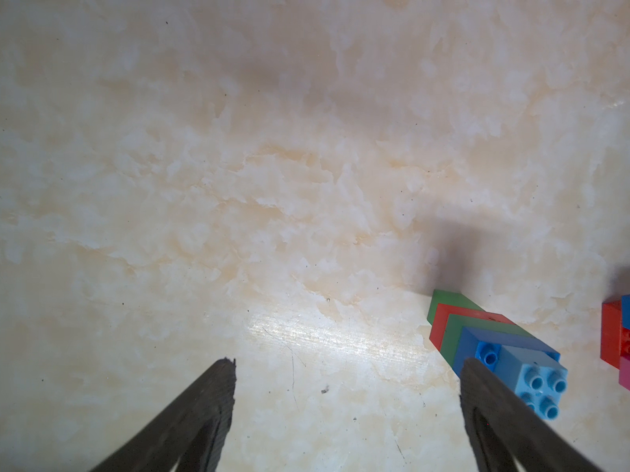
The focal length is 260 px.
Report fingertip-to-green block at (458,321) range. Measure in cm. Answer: approx. 13.2 centimeters
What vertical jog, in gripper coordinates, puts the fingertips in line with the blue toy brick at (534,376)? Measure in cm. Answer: 5.1 centimeters down
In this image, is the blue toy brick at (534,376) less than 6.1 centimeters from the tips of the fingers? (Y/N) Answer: N
